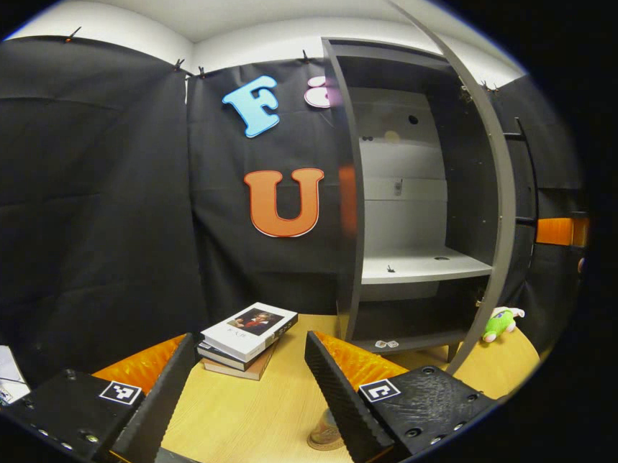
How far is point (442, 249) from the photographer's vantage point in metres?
0.619

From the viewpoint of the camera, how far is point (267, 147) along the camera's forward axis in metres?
0.853

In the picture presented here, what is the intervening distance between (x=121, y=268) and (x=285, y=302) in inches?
25.37

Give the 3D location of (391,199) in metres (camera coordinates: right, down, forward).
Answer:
(0.250, -0.107, 0.658)

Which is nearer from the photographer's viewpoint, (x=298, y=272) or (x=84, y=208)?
(x=84, y=208)

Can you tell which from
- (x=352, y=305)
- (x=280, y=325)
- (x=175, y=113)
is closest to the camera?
(x=352, y=305)

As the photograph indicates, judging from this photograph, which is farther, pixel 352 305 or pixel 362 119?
pixel 362 119

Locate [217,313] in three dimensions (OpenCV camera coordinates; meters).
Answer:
(-0.402, 0.435, 0.932)

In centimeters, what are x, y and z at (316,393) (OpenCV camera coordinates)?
(4.8, 43.5, 42.6)

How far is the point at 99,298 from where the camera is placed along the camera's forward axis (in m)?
0.472

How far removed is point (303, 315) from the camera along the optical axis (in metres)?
0.857

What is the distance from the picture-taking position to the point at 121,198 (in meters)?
0.556

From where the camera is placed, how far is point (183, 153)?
78.1cm

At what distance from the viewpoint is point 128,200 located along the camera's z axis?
1.911ft

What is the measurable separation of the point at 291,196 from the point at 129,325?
2.673 feet

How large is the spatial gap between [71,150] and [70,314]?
1.937 feet

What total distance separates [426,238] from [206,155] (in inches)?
35.36

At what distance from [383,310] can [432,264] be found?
0.768 ft

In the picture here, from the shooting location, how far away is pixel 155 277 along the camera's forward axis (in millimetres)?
679

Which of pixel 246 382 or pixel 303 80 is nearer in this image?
pixel 246 382

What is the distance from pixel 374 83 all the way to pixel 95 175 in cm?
94.9

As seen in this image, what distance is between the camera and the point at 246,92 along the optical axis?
0.832 m

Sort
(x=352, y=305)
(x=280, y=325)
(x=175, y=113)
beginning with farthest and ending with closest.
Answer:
(x=175, y=113) > (x=280, y=325) > (x=352, y=305)
